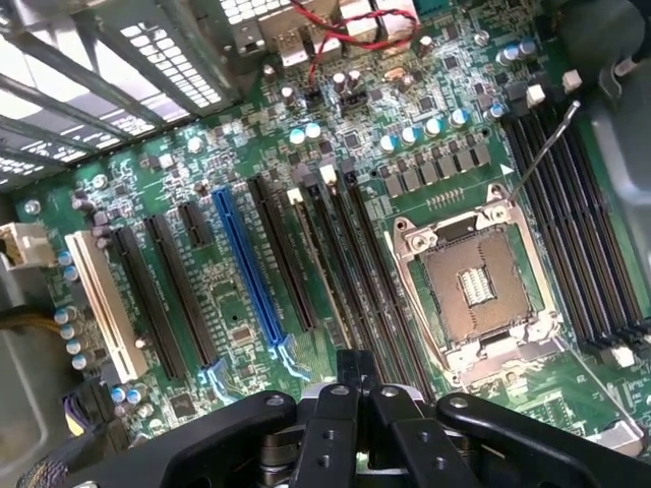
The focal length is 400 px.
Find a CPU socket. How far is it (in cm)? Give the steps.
Position in the image: (474, 290)
Opposite edges: (452, 217), (504, 363)
Apparent size = sqrt((504 - 452)^2 + (363 - 217)^2) = 155 px
Actual size: about 8.5 cm
Depth = focal length * actual size / apparent size = 400 * 8.5 / 155 = 21.9 cm
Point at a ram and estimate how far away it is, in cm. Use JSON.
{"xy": [321, 264], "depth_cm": 22.6}
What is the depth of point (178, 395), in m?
0.231
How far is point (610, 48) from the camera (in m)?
0.193
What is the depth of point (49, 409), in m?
0.209
